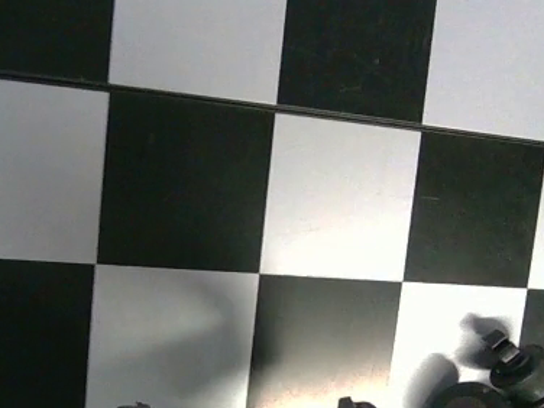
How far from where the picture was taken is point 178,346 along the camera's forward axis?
0.358 feet

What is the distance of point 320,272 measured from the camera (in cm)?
11.6

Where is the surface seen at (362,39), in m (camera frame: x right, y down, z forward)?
(0.018, -0.032, 0.115)

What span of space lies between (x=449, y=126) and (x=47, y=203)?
8.2 cm

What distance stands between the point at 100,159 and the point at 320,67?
0.046 metres

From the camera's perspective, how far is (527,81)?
0.126 m

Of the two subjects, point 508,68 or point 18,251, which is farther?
point 508,68

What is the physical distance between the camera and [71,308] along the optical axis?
0.338 feet

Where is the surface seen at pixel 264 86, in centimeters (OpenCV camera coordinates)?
(-0.2, -2.3, 11.0)

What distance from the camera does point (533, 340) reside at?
132 millimetres

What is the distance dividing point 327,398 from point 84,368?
50mm

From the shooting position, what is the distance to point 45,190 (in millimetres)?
100

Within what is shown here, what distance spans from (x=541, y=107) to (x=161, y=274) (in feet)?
0.294

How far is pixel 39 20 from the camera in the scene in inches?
3.86

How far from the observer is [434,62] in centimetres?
12.0

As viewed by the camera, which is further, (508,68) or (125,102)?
(508,68)

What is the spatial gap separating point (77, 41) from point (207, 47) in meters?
0.023

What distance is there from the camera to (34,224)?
0.329 ft

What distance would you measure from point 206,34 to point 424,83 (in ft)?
0.151

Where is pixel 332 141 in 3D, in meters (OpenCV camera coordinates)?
(0.012, -0.012, 0.115)
